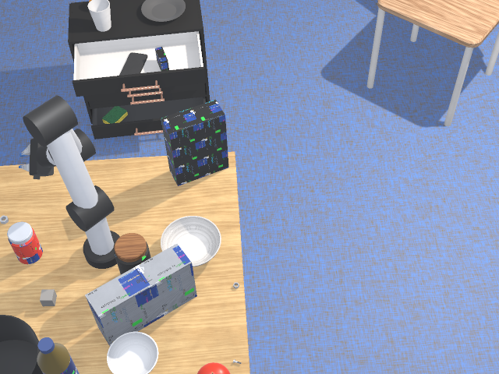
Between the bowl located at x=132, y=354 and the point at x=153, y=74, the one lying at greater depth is the point at x=153, y=74.
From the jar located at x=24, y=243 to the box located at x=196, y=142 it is 0.48 m.
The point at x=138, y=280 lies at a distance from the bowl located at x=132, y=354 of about 0.18 m.
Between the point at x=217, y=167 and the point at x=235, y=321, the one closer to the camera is the point at x=235, y=321.
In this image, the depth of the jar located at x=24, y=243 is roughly 1.71 m.
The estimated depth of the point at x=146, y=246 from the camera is 1.66 m.
